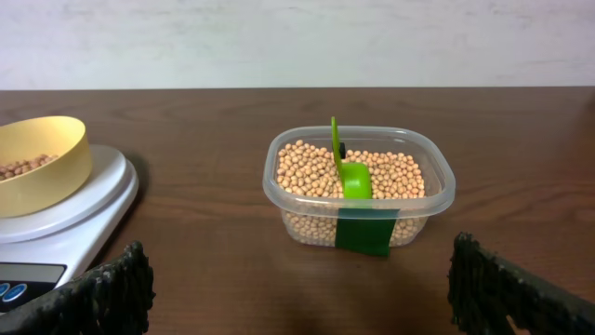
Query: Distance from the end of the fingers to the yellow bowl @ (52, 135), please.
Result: approx. 353 mm
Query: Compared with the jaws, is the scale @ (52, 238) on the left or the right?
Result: left
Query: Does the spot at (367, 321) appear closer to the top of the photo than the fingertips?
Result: no
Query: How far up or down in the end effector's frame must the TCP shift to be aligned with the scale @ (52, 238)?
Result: down by 98 mm
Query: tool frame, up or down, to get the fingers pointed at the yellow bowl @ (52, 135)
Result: down
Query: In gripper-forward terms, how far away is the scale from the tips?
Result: approx. 141 mm
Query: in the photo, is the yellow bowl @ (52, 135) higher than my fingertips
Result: yes
